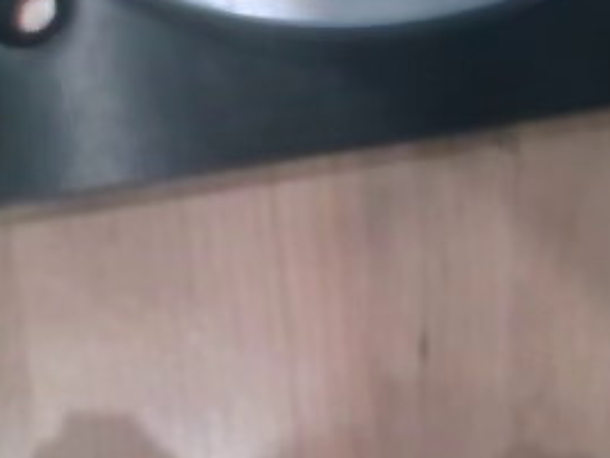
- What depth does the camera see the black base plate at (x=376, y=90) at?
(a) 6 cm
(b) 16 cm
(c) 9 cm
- b
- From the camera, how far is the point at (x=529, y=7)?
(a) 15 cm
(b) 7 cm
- a
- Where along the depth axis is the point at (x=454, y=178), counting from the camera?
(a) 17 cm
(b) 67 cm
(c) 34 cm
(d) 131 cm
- a
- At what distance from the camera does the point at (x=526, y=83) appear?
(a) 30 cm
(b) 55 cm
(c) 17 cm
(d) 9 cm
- c
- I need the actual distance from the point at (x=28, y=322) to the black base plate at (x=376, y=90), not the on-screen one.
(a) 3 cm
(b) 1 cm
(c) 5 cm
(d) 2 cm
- c
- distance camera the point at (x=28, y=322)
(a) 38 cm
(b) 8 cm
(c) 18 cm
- c
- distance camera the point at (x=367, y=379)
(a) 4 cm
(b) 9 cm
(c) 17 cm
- c
